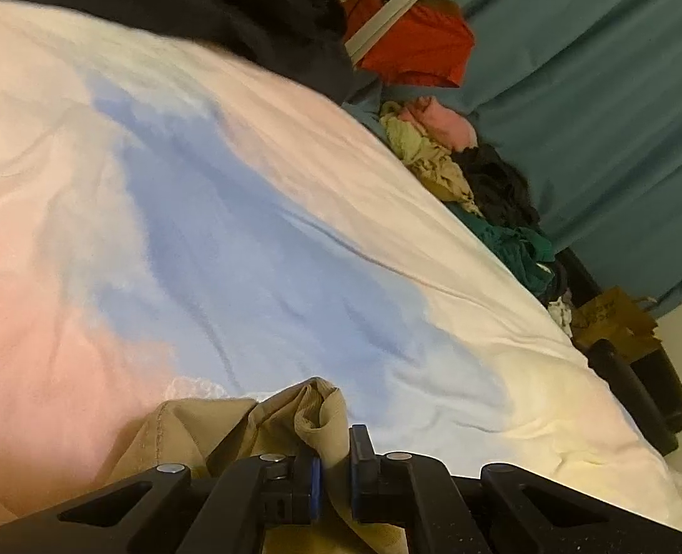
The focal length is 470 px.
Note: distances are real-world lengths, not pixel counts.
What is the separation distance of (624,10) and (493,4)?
1.366 ft

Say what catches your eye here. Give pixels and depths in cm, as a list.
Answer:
- crumpled tan cotton garment [207,426]: 14.1 cm
- teal curtain [644,95]: 116.4 cm

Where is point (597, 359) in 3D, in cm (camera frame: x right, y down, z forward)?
(71.2, 21.5, 113.4)

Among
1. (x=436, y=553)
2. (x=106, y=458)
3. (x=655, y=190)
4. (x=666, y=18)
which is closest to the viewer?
(x=436, y=553)

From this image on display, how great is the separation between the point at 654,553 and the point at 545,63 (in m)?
1.436

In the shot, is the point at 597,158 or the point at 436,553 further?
the point at 597,158

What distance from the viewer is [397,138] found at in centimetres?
116.4

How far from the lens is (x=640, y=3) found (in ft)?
3.240

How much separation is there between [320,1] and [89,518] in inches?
18.15

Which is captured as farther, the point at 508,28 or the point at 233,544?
the point at 508,28

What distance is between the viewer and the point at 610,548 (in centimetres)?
5.3

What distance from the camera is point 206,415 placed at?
0.470 feet

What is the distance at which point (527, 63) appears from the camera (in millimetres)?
1190

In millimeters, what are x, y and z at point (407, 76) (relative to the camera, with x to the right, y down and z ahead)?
(169, -515, 1103)

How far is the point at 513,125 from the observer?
133.5cm

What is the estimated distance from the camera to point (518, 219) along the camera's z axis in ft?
4.160

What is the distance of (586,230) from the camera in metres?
1.513

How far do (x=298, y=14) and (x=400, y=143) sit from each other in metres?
0.793
